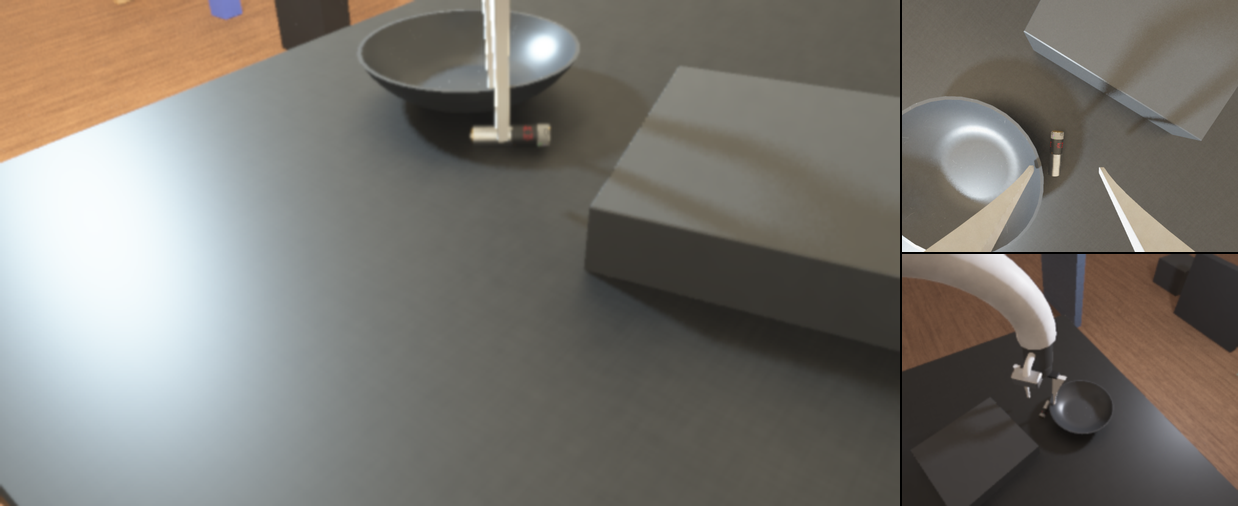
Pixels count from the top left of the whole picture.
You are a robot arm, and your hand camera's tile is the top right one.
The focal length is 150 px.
Question: The bowl: still ahead of the fingertips after they advance 5.2 cm in the direction they face?
Answer: No.

Question: Check the wrist cam and decide if the hand goes up or down to aim at the battery.
Answer: Up.

Question: right of the claw: the battery?
Answer: No.

Question: Teleop check: in the wrist view, should I jog up or down to line up with the bowl, and how far?
Answer: Down 1.0 cm.

